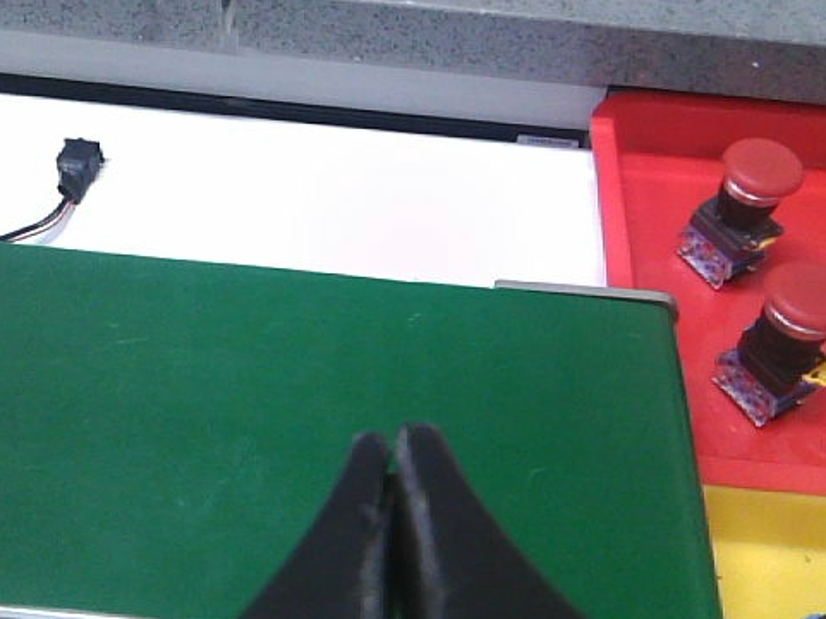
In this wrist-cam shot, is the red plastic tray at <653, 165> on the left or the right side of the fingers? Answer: Right
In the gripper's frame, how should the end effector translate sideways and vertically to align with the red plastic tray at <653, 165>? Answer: 15.5 cm to the right / 5.3 cm down
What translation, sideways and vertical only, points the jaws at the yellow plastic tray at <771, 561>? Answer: 15.8 cm to the right / 17.2 cm down
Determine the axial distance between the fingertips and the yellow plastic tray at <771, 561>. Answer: 19.7 cm
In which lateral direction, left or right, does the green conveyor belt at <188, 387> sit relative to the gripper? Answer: Left
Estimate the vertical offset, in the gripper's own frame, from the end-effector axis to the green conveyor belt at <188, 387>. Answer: 8.6 cm down
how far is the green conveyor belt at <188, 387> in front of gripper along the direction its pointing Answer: 18.8 cm
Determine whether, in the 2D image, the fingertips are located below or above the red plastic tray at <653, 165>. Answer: Below
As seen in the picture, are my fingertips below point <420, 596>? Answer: No
